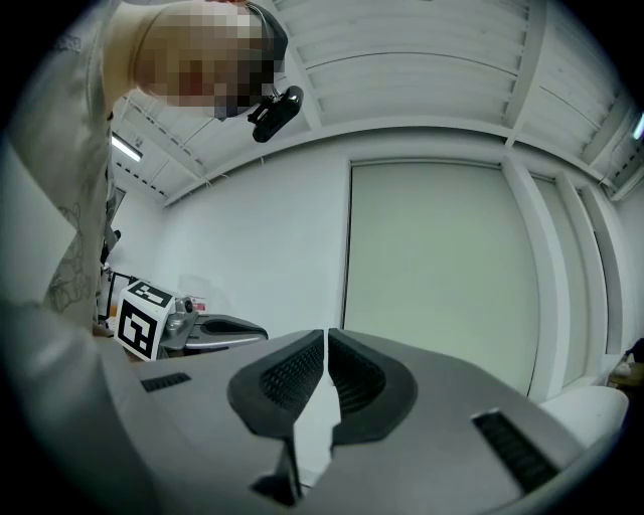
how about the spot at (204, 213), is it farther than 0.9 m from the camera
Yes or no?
Yes.
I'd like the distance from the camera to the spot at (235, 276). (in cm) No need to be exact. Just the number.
112
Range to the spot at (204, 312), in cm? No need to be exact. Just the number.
99
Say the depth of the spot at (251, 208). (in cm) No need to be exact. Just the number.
132
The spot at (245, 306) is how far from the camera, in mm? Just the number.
1010
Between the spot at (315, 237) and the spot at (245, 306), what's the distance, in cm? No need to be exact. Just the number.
71
